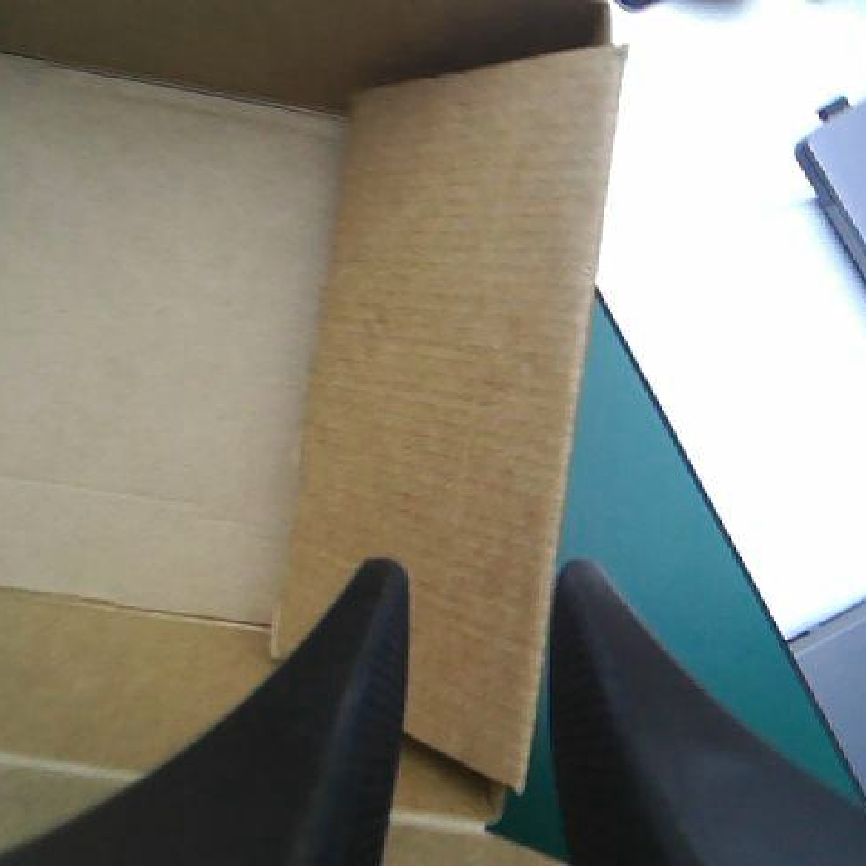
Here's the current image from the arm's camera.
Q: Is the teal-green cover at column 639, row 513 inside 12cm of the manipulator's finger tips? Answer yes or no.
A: No.
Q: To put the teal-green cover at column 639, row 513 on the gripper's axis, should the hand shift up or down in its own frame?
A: Down.
